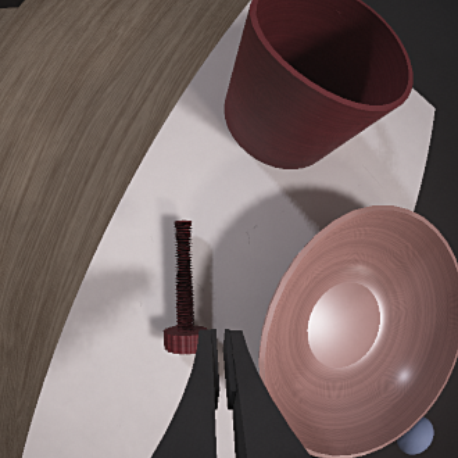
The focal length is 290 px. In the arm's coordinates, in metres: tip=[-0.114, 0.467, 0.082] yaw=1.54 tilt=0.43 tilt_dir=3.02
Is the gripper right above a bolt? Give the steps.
Bolt: pixel (185, 331)
Going straight down, the gripper lands at: (207, 307)
Gap right in the picture ≈ -0.016 m
Gap up in the picture ≈ -0.011 m
Picture right, in the arm's axes = (cos(yaw), sin(yaw)) = (cos(1.54), sin(1.54)) = (0.031, 1.000)
Picture up, in the arm's axes = (-sin(yaw), cos(yaw)) = (-1.000, 0.031)
Move = gap right × picture right + gap up × picture up = -0.016 × (0.031, 1.000) + (-0.011) × (-1.000, 0.031) = (0.011, -0.016) m
Target = tip + move = (-0.114, 0.467) + (0.011, -0.016) = (-0.103, 0.451) m
Length of the move = √(0.011² + (-0.016)²) = 0.019 m
Lined up (within 0.02 m)? 0.019 < 0.02, so yes
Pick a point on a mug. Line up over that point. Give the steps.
Mug: pixel (322, 53)
Going straight down, the gripper lands at: (207, 307)
Gap right in the picture ≈ 0.074 m
Gap up in the picture ≈ 0.180 m
Picture right, in the arm's axes = (cos(yaw), sin(yaw)) = (cos(1.54), sin(1.54)) = (0.031, 1.000)
Picture up, in the arm's axes = (-sin(yaw), cos(yaw)) = (-1.000, 0.031)
Move = gap right × picture right + gap up × picture up = 0.074 × (0.031, 1.000) + 0.180 × (-1.000, 0.031) = (-0.178, 0.080) m
Target = tip + move = (-0.114, 0.467) + (-0.178, 0.080) = (-0.292, 0.547) m
Length of the move = √((-0.178)² + 0.080²) = 0.195 m
Lined up already (within 0.02 m)? 0.195 ≥ 0.02, so no
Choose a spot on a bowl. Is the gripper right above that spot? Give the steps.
Bowl: pixel (362, 331)
Going straight down, the gripper lands at: (207, 307)
Gap right in the picture ≈ 0.124 m
Gap up in the picture ≈ -0.019 m
Picture right, in the arm's axes = (cos(yaw), sin(yaw)) = (cos(1.54), sin(1.54)) = (0.031, 1.000)
Picture up, in the arm's axes = (-sin(yaw), cos(yaw)) = (-1.000, 0.031)
Move = gap right × picture right + gap up × picture up = 0.124 × (0.031, 1.000) + (-0.019) × (-1.000, 0.031) = (0.023, 0.123) m
Target = tip + move = (-0.114, 0.467) + (0.023, 0.123) = (-0.091, 0.590) m
Length of the move = √(0.023² + 0.123²) = 0.125 m
Lined up (within 0.02 m)? 0.125 ≥ 0.02, so no
